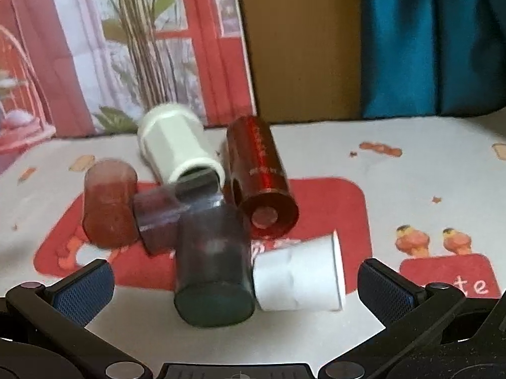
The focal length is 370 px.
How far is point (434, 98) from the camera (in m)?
0.531
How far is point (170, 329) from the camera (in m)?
0.299
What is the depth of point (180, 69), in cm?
77.5
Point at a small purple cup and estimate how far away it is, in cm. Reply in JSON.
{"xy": [161, 220], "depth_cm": 35.2}
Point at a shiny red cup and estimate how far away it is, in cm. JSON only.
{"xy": [261, 169], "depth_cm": 38.3}
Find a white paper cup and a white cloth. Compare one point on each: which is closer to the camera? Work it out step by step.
White paper cup: pixel (299, 277), depth ≈ 26.8 cm
White cloth: pixel (479, 184), depth ≈ 38.3 cm
Depths: 26.8 < 38.3
Closer to the camera: white paper cup
